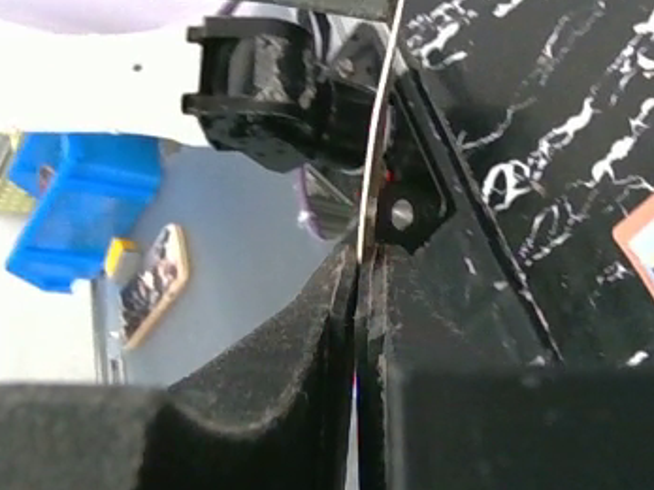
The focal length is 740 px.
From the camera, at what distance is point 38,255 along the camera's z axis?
2.980 feet

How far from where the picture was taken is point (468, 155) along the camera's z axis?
0.466 m

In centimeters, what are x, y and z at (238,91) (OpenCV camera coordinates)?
(-5.2, -9.1, 44.0)

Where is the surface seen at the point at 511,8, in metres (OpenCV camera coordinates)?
(0.118, -0.151, 0.452)

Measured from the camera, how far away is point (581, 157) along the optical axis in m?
0.393

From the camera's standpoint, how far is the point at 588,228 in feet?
1.256

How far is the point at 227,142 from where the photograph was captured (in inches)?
18.36

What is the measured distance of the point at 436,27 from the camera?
0.510 metres

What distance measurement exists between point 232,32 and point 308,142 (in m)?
0.081

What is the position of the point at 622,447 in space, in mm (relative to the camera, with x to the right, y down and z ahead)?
(13, 9, 32)

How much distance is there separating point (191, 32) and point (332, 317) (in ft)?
1.247

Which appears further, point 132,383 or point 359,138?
point 132,383

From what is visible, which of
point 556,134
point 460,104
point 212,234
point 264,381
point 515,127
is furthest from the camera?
point 212,234

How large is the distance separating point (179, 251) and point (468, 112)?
40.0 centimetres

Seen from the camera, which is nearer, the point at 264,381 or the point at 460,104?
the point at 264,381

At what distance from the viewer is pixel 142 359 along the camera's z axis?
2.711 feet

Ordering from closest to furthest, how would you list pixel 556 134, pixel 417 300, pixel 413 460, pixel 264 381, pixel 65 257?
1. pixel 413 460
2. pixel 264 381
3. pixel 417 300
4. pixel 556 134
5. pixel 65 257

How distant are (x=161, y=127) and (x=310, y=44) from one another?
0.343 ft

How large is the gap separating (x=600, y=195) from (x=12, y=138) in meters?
0.851

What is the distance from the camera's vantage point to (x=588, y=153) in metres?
0.389

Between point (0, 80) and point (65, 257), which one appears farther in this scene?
point (65, 257)

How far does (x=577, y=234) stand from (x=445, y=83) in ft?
0.516

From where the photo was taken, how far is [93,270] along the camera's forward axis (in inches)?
37.93
